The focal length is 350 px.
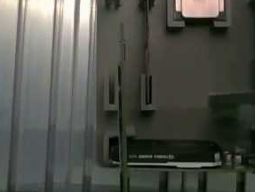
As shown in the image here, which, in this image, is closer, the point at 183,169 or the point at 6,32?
the point at 183,169

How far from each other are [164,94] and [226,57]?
0.246 feet

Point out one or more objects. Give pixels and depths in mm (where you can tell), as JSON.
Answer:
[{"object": "black expansion card", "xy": [172, 152], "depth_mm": 293}, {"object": "ram", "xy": [124, 145]}, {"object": "tray", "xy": [197, 75], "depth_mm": 366}, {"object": "silver processor chip", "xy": [197, 0], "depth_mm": 356}]

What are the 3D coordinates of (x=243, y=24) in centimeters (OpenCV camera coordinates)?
(12.1, -7.5, 36.9)

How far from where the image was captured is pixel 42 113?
1.200 feet

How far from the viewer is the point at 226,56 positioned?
14.48 inches

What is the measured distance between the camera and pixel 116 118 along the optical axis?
35.6cm

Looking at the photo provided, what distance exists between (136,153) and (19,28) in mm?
188

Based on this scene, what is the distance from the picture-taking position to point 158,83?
1.193 ft

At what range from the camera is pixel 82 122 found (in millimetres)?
368

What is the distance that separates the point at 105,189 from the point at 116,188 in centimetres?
1.1

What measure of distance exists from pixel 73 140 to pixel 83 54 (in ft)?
0.300

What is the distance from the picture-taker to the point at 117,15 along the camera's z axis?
0.366 metres

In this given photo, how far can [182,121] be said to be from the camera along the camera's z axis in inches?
14.29

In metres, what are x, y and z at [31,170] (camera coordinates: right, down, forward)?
(-0.100, 0.077, 0.362)

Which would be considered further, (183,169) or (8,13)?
(8,13)

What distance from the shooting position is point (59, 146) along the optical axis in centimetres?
36.5
